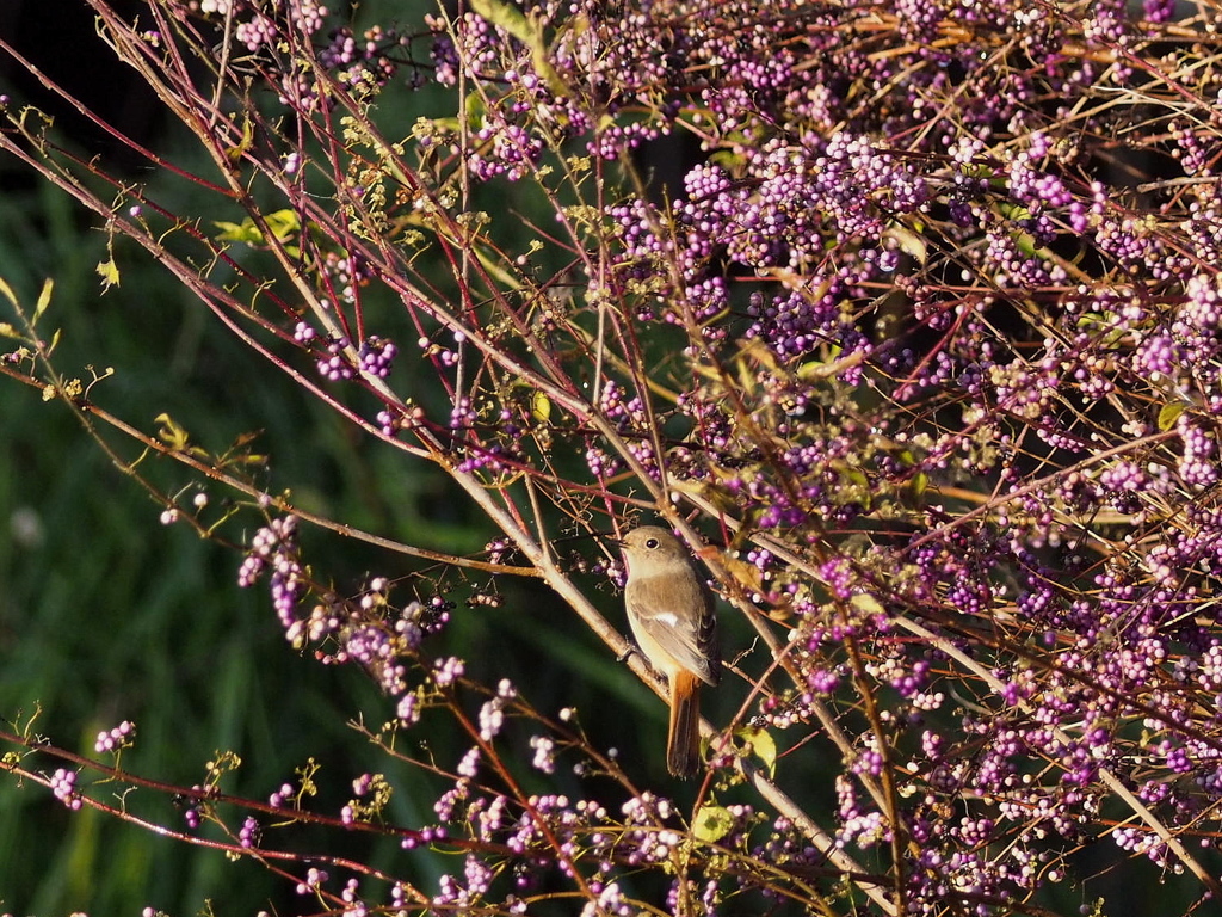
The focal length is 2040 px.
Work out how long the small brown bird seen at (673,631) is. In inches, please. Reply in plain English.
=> In real life, the small brown bird seen at (673,631) is about 5.3 inches long.
